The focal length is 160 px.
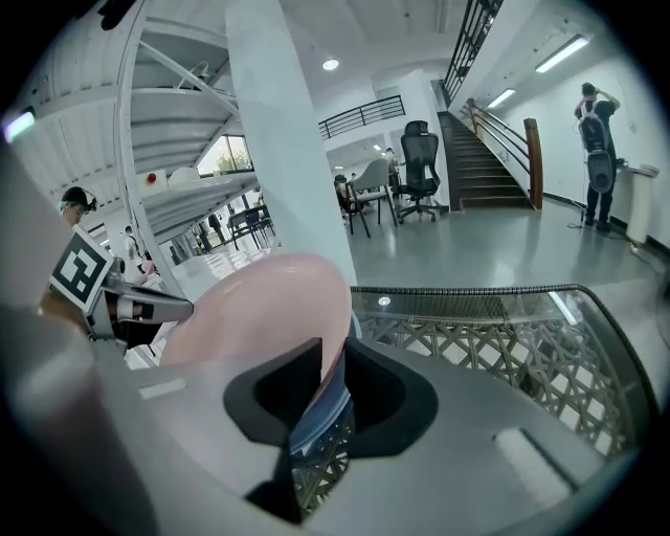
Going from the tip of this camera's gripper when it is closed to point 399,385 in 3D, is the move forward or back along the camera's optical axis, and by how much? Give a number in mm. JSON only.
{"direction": "back", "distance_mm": 50}

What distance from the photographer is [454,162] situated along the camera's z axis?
1.58 metres

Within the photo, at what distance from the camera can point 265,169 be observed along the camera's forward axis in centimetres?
52.2

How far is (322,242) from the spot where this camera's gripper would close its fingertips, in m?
0.54

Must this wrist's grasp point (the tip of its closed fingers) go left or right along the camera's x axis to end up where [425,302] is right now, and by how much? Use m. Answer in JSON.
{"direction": "right", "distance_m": 0.135}

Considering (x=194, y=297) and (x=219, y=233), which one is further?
(x=219, y=233)

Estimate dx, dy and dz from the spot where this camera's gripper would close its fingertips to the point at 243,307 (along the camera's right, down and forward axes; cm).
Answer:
(-11.4, 0.7, 7.7)

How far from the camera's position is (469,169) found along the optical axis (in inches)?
81.19

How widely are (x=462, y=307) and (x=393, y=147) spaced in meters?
6.11

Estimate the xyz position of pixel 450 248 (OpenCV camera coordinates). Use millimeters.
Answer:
(895, -99, 1079)

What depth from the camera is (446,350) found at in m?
0.15

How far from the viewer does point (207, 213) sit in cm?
100.9

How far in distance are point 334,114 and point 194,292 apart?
6875 millimetres

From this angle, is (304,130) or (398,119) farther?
(398,119)

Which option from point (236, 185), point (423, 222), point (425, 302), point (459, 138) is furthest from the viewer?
point (459, 138)

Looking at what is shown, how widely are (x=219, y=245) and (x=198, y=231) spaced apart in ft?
2.65

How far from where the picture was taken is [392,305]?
22.7 centimetres

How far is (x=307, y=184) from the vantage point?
56.1cm

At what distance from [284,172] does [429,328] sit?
60.8 centimetres

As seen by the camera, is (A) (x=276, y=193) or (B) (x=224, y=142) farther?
(B) (x=224, y=142)

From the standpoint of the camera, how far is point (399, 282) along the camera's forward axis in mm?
893

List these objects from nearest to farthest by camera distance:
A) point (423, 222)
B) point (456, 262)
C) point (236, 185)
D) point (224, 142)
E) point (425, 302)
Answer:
point (425, 302)
point (236, 185)
point (456, 262)
point (423, 222)
point (224, 142)

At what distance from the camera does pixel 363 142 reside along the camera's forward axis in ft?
15.77

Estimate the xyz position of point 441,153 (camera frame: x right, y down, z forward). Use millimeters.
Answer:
(1348, -1389, 1572)

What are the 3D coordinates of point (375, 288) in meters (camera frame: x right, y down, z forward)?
(0.065, 0.045, 0.257)

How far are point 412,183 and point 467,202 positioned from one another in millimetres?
1003

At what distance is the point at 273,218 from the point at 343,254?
376 millimetres
